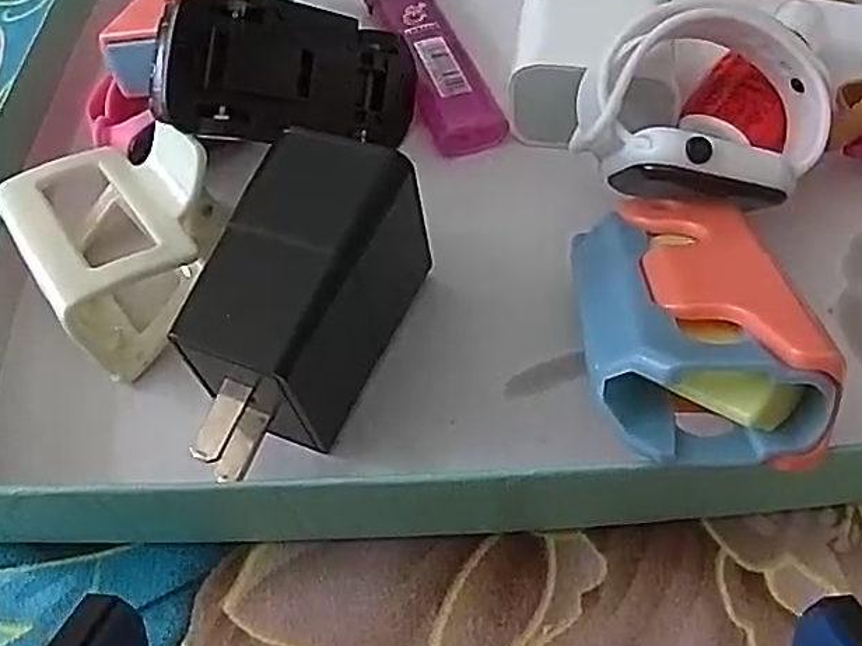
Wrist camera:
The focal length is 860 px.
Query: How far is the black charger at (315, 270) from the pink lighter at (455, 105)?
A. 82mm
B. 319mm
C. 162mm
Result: A.
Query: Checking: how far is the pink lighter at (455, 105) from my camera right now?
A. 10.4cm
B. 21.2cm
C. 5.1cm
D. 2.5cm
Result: B.
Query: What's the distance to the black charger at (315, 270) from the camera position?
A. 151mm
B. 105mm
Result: A.
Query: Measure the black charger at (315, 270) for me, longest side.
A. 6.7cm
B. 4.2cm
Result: A.
